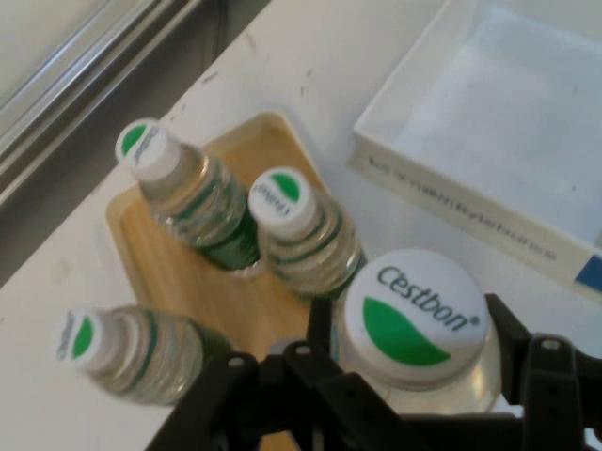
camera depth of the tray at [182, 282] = 483 mm.
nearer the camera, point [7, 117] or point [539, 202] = Point [539, 202].
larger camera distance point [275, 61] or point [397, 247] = Point [275, 61].
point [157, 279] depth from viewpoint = 489 mm.
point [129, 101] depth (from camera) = 708 mm.
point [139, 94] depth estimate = 726 mm.
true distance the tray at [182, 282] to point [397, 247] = 182 mm.
